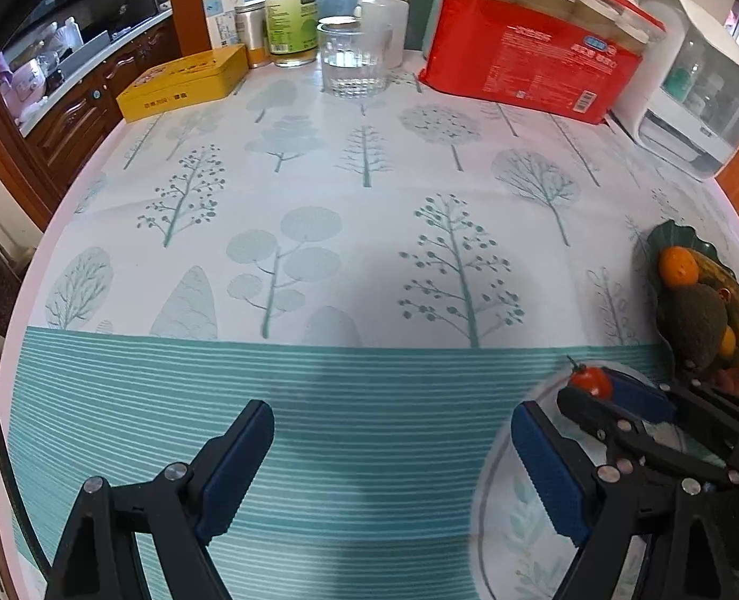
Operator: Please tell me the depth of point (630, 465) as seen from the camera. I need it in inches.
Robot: I'd say 2.5 inches.
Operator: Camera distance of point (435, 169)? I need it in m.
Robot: It's about 0.264 metres away.
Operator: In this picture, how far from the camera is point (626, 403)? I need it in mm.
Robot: It's roughly 135 millimetres from the lens.
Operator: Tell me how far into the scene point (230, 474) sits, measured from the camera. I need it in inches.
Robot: It's 3.1 inches away.
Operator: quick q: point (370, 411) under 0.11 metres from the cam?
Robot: no
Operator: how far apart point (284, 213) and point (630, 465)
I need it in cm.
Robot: It's about 24.8 centimetres.
